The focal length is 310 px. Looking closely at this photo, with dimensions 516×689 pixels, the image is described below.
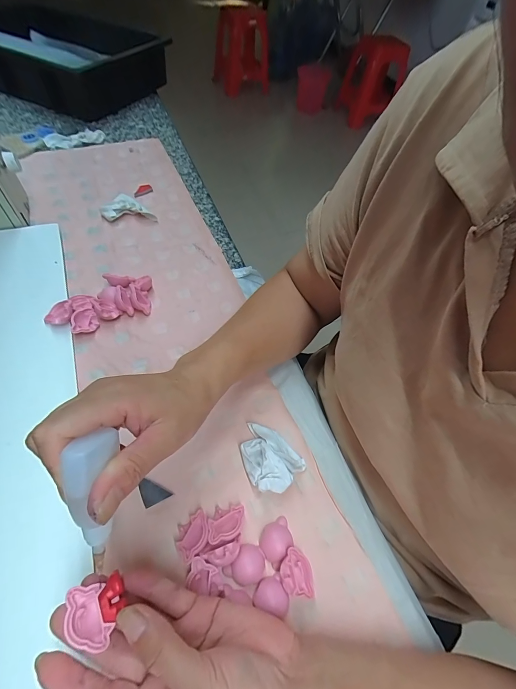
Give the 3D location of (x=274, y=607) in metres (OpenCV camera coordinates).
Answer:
(0.012, 0.205, 0.244)

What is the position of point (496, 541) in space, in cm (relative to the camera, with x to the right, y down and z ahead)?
(14.4, 11.9, 19.0)

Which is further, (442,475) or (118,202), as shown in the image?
(118,202)

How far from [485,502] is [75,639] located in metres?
0.256

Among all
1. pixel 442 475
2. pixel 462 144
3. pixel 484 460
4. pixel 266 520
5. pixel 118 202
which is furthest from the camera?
pixel 118 202

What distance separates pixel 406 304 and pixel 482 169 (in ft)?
0.282

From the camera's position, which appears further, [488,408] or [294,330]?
[294,330]

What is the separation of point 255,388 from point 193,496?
12.3cm

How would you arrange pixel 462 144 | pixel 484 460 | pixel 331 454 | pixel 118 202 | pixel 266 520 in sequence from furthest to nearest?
pixel 118 202
pixel 331 454
pixel 266 520
pixel 484 460
pixel 462 144

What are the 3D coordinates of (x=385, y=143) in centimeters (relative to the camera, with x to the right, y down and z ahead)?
(8.4, -13.1, 20.5)

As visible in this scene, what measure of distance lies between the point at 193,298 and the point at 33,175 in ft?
1.489

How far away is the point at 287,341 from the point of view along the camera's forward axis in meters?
0.334

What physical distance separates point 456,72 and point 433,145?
0.113 ft

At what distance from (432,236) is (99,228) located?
49.2 cm

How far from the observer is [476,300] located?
164 mm

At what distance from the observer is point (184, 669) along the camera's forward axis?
171mm

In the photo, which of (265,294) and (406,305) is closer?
(406,305)

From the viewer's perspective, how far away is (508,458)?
0.579 feet

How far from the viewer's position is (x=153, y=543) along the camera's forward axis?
0.879 feet

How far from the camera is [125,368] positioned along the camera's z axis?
1.188 feet

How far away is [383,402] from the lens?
252 mm

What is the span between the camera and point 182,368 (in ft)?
0.820

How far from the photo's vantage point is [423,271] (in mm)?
204
